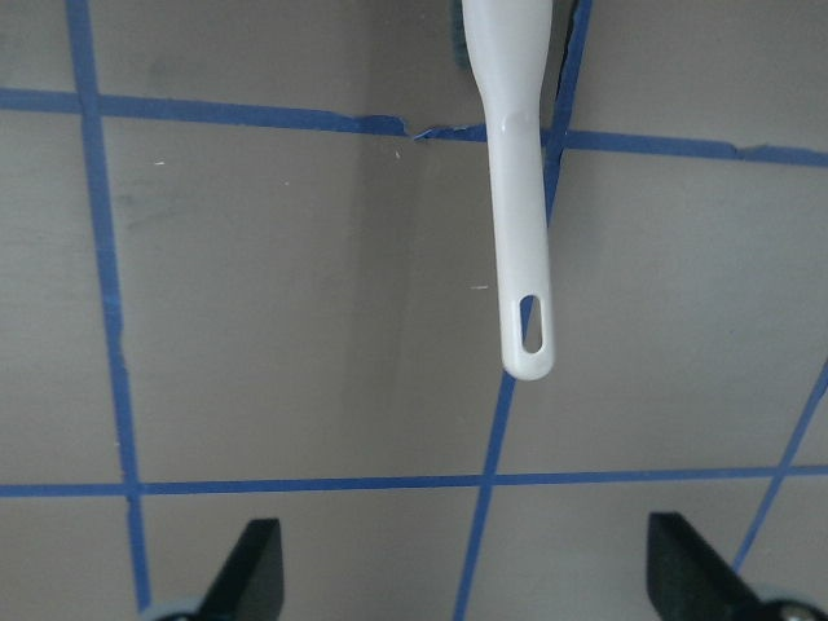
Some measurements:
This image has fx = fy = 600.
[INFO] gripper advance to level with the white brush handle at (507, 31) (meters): 0.108
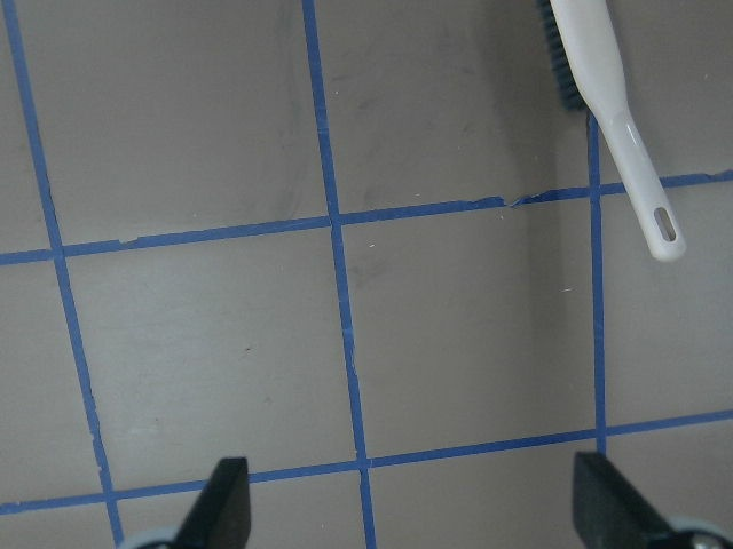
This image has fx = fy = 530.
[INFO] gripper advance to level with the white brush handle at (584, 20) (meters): 0.266
